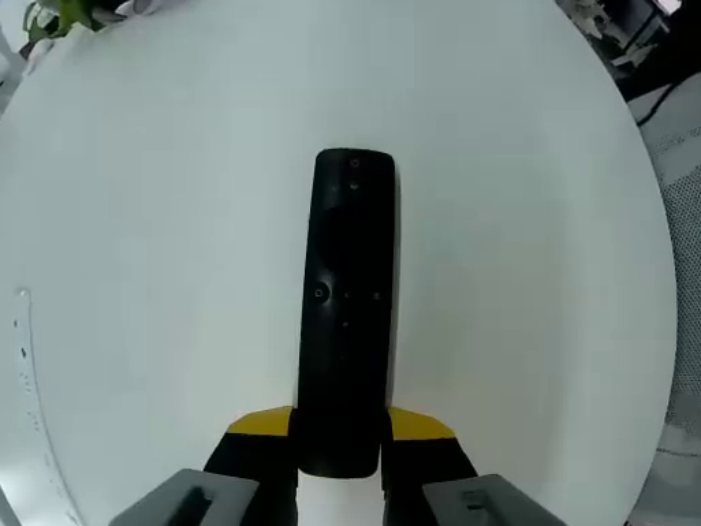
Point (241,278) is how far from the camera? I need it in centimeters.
14.2cm
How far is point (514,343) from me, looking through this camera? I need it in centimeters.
13.4cm
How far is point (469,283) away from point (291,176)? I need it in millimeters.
109mm
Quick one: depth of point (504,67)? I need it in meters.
0.160m
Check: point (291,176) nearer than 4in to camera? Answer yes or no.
no
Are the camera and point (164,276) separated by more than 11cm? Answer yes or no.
yes
